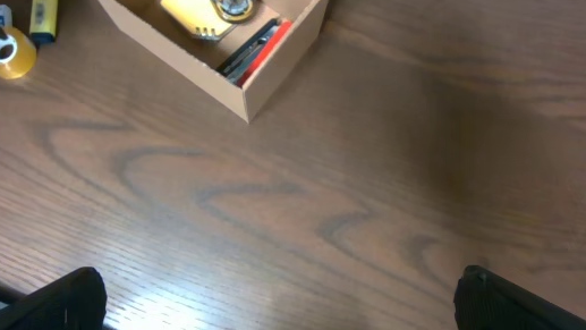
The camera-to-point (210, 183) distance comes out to 395 millimetres.
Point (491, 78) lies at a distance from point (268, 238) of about 320 millimetres.
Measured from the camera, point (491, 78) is 441 millimetres away.
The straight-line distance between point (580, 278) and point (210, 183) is 411 millimetres.
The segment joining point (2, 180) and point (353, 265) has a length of 386 millimetres.
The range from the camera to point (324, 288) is 386 millimetres.
